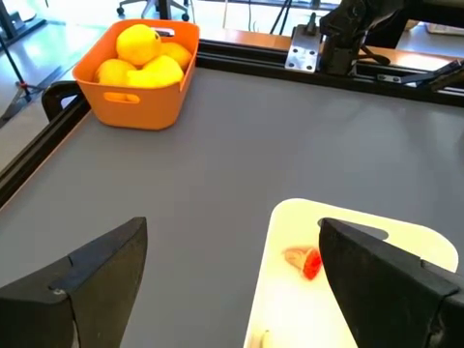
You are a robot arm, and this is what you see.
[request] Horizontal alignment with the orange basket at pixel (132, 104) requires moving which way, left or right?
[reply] Left.
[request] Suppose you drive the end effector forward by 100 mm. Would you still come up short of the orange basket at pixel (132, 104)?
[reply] Yep.
